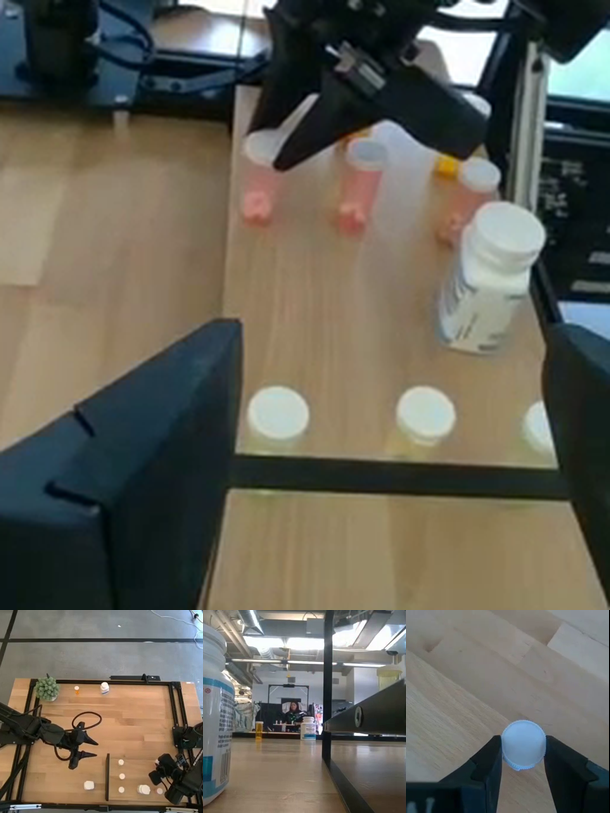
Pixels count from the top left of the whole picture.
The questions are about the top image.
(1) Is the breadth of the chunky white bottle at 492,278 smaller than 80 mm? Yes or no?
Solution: Yes.
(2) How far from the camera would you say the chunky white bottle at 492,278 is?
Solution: Approx. 415 mm.
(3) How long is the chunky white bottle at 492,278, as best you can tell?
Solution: Approx. 91 mm.
